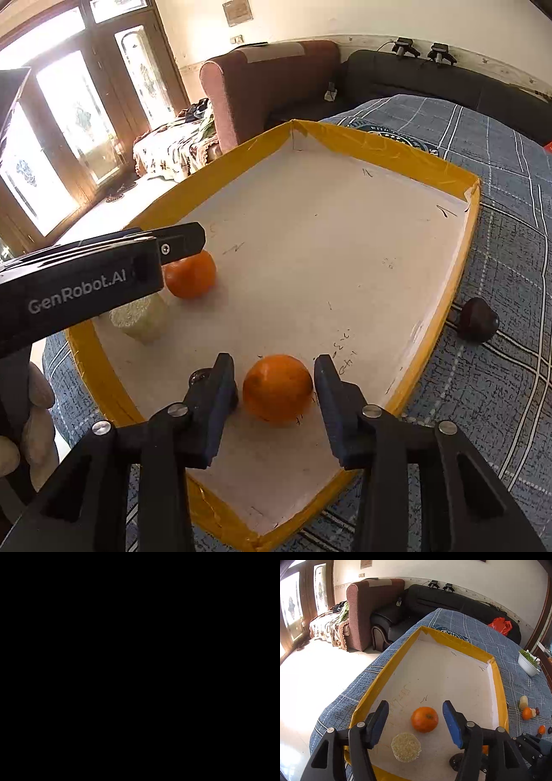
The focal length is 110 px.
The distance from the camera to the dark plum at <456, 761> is 10 cm.
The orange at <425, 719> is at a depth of 13 cm.
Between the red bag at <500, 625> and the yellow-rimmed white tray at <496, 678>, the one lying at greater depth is the red bag.
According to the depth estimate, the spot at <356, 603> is 86 cm from the camera.
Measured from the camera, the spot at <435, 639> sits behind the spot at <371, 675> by 10 cm.
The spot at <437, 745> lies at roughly 13 cm from the camera.
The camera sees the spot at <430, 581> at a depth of 126 cm.
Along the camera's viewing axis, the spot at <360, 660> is 128 cm out.
